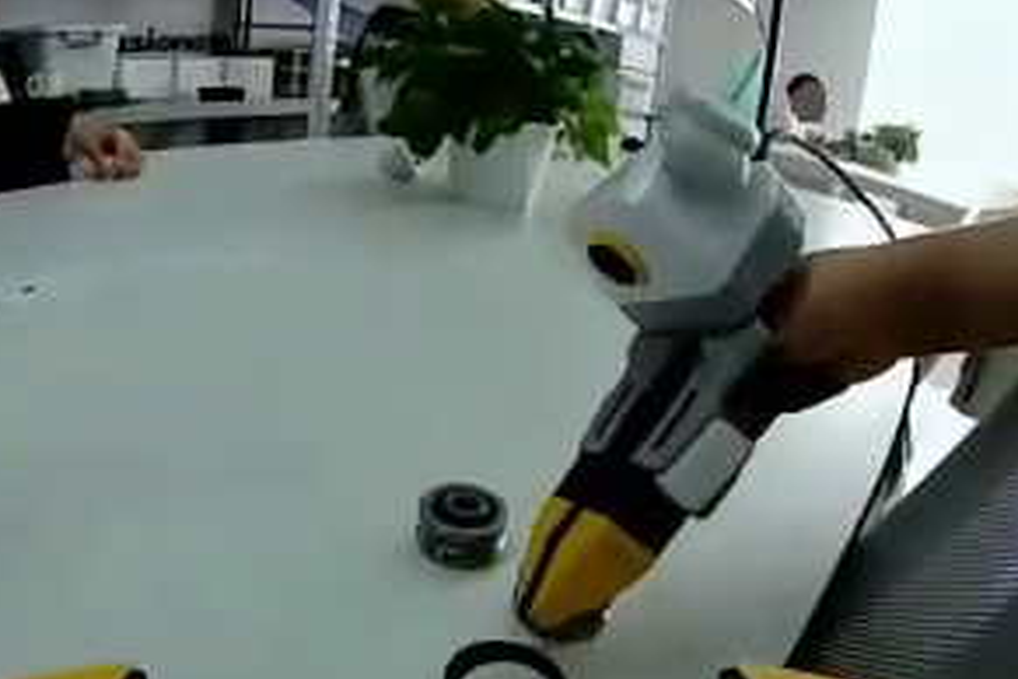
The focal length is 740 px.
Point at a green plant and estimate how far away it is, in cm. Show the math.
Position in the image: (481, 75)
Edges: (378, 77), (599, 85)
Apparent size = sqrt((599 - 378)^2 + (85 - 77)^2) = 221 px
Actual size ≈ 29.7 cm
Distance = focal length * actual size / apparent size = 740 * 29.7 / 221 = 99.4 cm
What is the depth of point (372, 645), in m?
0.27
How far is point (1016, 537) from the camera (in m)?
0.23
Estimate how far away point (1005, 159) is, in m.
4.21
